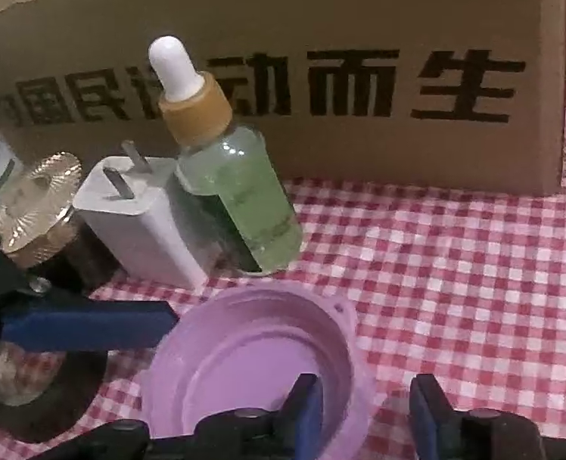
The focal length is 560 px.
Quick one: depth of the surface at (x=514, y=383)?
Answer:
About 170 millimeters from the camera.
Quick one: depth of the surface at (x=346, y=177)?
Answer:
About 239 millimeters from the camera.
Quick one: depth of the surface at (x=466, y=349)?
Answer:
About 183 millimeters from the camera.
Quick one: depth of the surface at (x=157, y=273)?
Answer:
About 222 millimeters from the camera.
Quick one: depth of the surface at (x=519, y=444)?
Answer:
About 81 millimeters from the camera.
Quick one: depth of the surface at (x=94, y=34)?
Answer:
About 217 millimeters from the camera.
